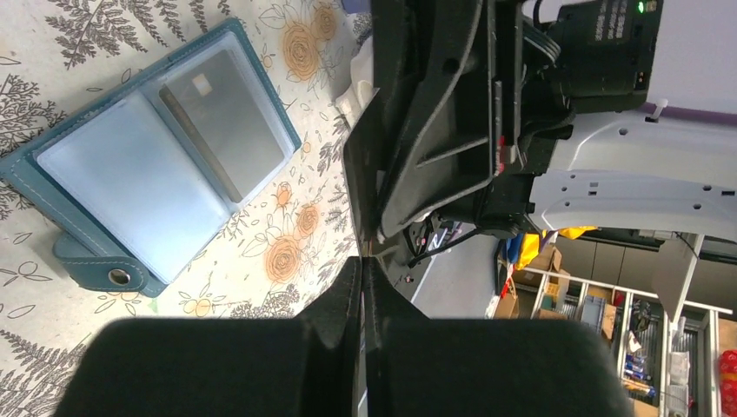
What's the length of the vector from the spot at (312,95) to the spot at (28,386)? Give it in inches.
Best guess: 10.2 inches.
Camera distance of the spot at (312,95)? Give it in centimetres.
The spot at (312,95) sits about 31.9 centimetres away.
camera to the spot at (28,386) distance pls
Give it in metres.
Around 0.183 metres.
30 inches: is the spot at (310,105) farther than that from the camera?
no
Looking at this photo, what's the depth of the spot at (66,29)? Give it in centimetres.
Depth: 17.7 centimetres.
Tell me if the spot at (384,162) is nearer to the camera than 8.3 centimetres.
no
